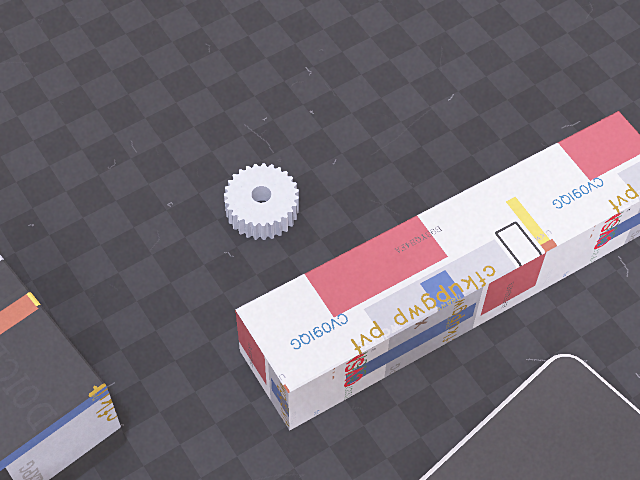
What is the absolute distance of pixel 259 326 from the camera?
1.650 feet

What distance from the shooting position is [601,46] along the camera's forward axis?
0.633 m

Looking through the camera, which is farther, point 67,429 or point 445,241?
point 445,241

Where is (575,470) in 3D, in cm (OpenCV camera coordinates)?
(10.6, 9.6, 50.7)

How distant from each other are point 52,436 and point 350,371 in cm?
12.4

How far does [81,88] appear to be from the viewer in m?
0.617

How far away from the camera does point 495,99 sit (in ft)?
2.019

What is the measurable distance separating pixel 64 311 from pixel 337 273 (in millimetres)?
129

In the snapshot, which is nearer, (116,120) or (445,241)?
(445,241)

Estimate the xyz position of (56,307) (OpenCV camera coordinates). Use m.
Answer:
(-0.119, 0.031, 0.553)

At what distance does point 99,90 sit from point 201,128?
0.057 metres

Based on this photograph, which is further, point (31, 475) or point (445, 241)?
point (445, 241)

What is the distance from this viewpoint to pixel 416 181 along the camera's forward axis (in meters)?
0.590

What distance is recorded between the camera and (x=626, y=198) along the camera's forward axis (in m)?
0.536

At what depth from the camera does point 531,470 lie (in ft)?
1.664

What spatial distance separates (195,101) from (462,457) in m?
0.226

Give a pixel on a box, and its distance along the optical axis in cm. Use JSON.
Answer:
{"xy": [443, 271], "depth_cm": 51.7}

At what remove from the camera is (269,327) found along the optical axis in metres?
0.503
